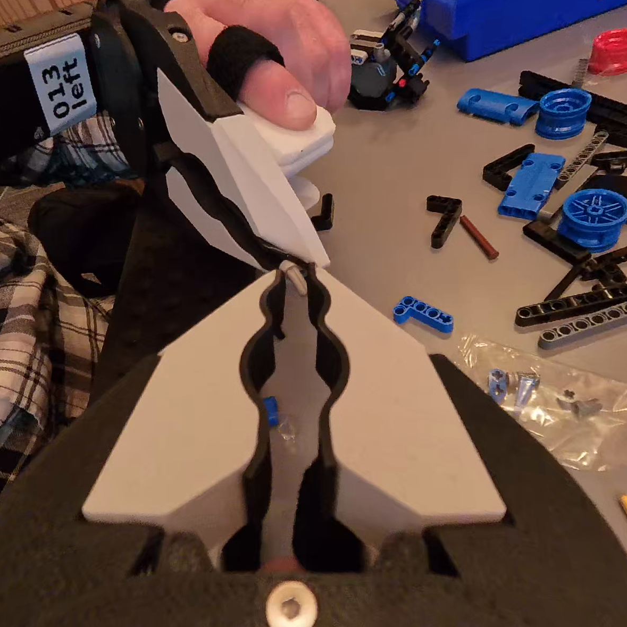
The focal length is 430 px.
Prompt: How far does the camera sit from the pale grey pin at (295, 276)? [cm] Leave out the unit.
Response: 15.0

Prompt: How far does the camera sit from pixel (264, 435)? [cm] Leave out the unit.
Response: 7.6

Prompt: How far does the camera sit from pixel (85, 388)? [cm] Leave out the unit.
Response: 25.9

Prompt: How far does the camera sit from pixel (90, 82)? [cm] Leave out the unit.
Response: 20.9

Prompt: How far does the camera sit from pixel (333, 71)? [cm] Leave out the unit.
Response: 21.2

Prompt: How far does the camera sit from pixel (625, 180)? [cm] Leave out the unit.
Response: 25.9

